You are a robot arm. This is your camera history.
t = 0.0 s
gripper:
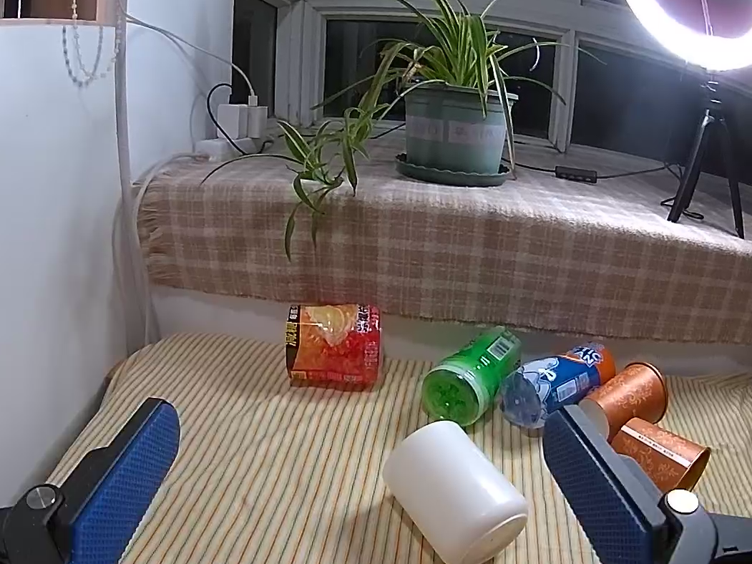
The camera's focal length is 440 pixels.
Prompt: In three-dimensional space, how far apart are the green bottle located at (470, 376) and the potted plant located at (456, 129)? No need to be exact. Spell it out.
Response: twenty-nine centimetres

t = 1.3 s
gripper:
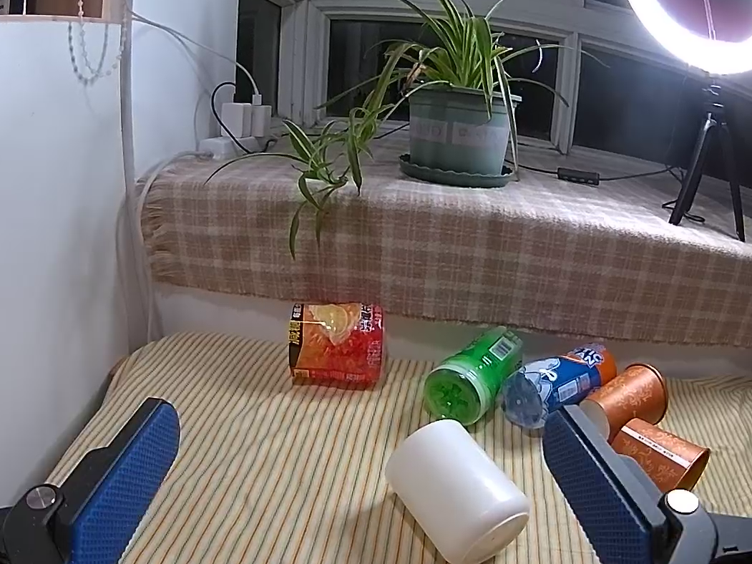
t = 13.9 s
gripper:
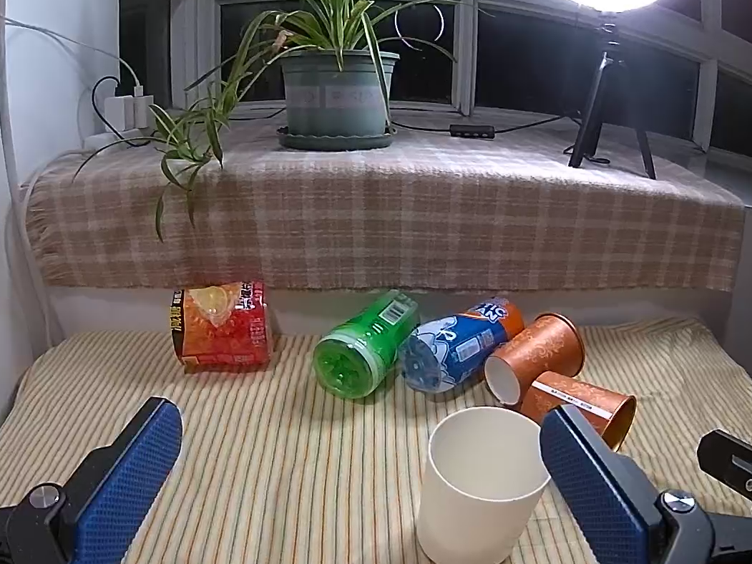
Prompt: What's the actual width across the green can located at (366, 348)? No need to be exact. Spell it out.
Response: six centimetres

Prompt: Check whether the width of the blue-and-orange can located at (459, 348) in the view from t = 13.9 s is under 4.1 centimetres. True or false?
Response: false

